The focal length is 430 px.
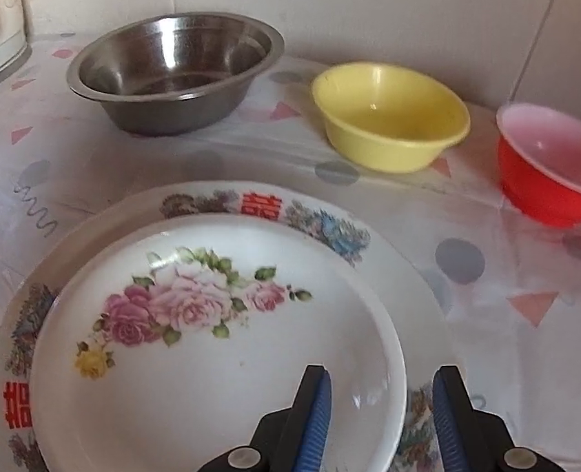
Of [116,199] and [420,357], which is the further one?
[116,199]

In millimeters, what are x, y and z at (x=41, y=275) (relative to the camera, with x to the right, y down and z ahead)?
(-119, 16, 175)

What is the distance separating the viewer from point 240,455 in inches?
3.09

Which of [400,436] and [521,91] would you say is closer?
[400,436]

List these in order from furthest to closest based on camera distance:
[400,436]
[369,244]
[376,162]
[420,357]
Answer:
[376,162] → [369,244] → [420,357] → [400,436]

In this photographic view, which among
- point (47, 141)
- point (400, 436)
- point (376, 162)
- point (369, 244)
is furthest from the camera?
point (47, 141)

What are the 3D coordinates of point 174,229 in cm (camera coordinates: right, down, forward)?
(-5.6, -0.3, 20.0)

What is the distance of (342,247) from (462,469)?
134 mm

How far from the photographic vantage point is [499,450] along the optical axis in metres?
0.074

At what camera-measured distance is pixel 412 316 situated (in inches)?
6.77

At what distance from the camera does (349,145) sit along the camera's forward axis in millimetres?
276

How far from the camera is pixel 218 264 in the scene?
206mm

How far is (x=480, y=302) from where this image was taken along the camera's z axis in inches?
8.50

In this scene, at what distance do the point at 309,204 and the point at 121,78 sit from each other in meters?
0.241

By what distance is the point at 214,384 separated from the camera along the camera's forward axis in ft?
0.561

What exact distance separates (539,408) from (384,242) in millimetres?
116

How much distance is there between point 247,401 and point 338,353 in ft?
0.146

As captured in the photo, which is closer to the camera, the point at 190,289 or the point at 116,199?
the point at 190,289

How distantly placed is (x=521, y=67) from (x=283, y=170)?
0.289 m

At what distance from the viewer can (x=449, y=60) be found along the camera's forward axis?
394 millimetres

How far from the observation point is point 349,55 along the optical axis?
16.49 inches

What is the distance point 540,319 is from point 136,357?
0.704 ft

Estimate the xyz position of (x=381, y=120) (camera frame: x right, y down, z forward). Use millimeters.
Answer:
(70, -93, 325)
